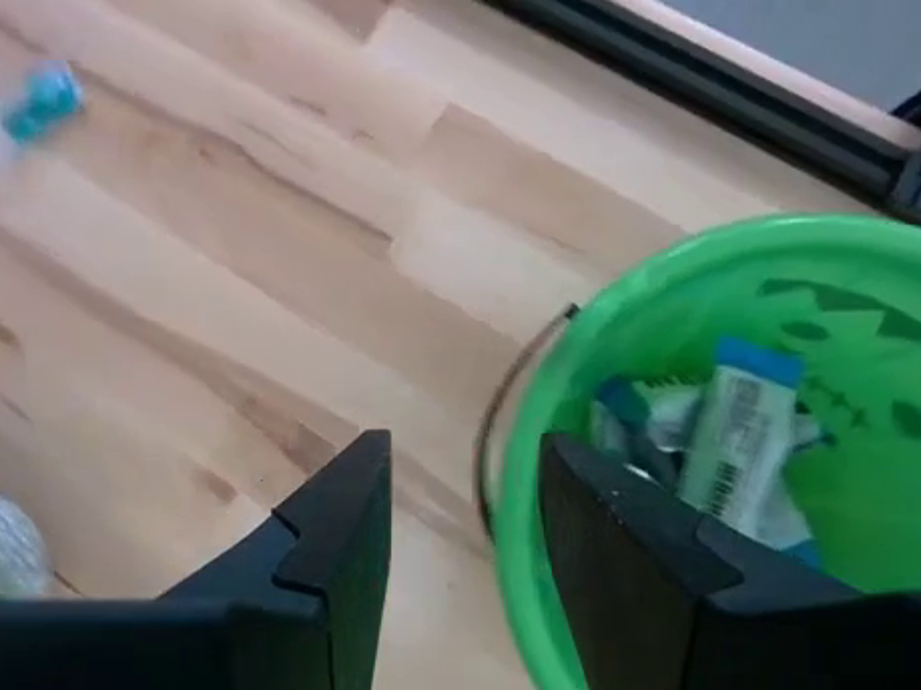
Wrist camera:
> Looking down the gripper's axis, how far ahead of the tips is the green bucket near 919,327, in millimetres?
90 millimetres more.
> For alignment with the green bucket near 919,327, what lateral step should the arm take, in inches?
That's 5.5 inches right.
